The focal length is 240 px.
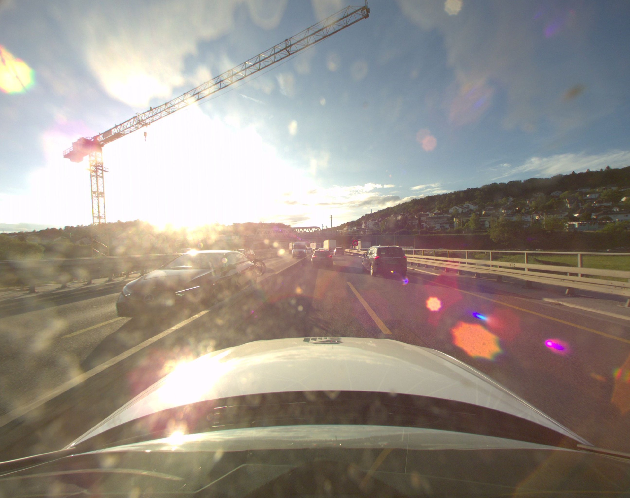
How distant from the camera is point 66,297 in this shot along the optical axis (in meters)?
7.86

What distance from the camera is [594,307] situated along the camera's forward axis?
18.1 ft

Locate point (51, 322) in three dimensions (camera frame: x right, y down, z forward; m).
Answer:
(-5.80, 1.59, 5.10)

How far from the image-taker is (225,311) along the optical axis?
4164mm

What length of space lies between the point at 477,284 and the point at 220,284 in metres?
9.46

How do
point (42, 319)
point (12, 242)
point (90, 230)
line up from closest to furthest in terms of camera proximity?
point (42, 319) < point (90, 230) < point (12, 242)

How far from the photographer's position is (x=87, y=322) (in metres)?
5.05

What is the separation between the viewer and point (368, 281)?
10745 mm

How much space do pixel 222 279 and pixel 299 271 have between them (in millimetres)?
9664

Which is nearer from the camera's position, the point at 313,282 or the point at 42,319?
the point at 42,319

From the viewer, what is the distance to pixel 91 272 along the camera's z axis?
10.3 metres

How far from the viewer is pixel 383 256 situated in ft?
37.6

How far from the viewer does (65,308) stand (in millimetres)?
6376

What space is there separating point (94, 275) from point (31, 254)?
7306 centimetres

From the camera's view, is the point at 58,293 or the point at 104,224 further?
the point at 104,224

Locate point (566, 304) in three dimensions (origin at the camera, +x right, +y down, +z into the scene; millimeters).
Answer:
(6375, 1446, 6070)

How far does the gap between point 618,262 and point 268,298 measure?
3792 inches

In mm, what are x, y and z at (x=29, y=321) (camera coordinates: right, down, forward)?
(-6353, 1587, 5164)

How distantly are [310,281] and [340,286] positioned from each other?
6.33 feet

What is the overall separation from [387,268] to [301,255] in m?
25.6

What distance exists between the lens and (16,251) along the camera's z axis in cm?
5382

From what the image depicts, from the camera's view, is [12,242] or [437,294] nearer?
[437,294]

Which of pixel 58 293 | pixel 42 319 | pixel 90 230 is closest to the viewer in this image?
pixel 42 319
